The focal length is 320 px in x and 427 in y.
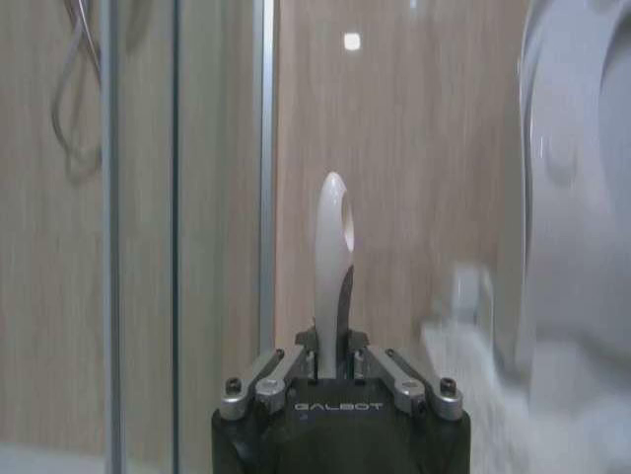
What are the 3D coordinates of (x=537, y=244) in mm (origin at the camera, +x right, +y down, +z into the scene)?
(254, 1, 369)

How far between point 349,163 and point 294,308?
0.904ft

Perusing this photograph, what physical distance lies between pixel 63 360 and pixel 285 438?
0.971 metres

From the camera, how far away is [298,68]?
0.737 metres

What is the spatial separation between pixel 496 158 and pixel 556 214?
35.1 cm

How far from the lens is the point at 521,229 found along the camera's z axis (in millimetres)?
383

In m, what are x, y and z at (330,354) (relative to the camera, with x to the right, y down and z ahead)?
(0.007, 0.047, 0.183)

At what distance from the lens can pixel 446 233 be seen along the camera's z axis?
2.281 feet

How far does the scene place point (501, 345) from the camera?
16.33 inches

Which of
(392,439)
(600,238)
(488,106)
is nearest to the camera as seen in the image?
(392,439)

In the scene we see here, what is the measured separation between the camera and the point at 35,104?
852 millimetres

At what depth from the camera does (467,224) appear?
0.691m

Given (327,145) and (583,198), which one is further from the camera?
(327,145)

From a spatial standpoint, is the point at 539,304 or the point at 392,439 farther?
the point at 539,304

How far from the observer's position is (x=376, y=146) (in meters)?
0.716

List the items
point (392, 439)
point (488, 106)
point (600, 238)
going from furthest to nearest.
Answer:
point (488, 106) > point (600, 238) > point (392, 439)

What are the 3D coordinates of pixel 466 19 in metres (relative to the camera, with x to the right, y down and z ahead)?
(0.324, -0.366, 0.693)

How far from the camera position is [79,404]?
0.822 metres

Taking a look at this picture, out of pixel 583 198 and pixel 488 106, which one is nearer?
pixel 583 198

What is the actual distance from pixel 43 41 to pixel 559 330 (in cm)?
120.7

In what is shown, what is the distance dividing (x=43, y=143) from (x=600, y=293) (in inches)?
46.58

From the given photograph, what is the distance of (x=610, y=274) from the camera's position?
359 millimetres

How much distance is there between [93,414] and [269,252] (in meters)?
0.571
